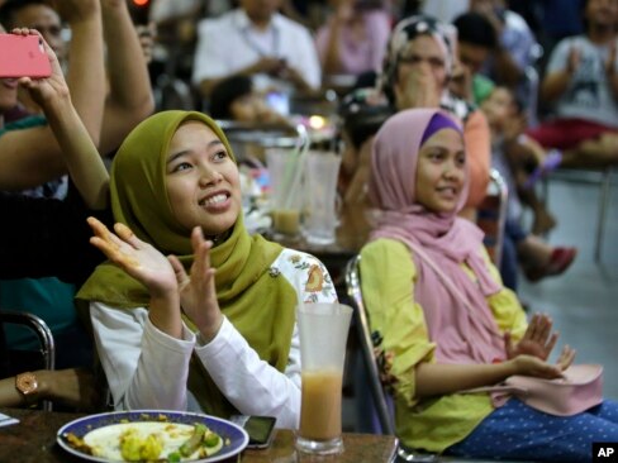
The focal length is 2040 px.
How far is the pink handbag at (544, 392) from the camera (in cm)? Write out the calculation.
Edges: (490, 389), (603, 368)
Actual span ≈ 26.5 cm
Span in pixels = √((603 − 490)² + (389 − 368)²) = 115 px
Depth = focal length × actual span ÷ span in pixels = 2040 × 26.5 ÷ 115 = 470.1 cm
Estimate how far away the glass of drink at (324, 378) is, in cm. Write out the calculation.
Edges: (324, 303), (324, 454)
Actual span ≈ 23.3 cm
Span in pixels = 454 − 303 = 151 px
Depth = focal length × actual span ÷ span in pixels = 2040 × 23.3 ÷ 151 = 314.8 cm
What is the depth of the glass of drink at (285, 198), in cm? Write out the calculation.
Edges: (285, 150), (285, 235)
Actual span ≈ 26.3 cm
Span in pixels = 235 − 150 = 85 px
Depth = focal length × actual span ÷ span in pixels = 2040 × 26.3 ÷ 85 = 631.2 cm
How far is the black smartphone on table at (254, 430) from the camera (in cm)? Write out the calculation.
Edges: (230, 419), (276, 419)
Actual span ≈ 7.0 cm
Span in pixels = 276 − 230 = 46 px
Depth = focal length × actual span ÷ span in pixels = 2040 × 7.0 ÷ 46 = 310.4 cm
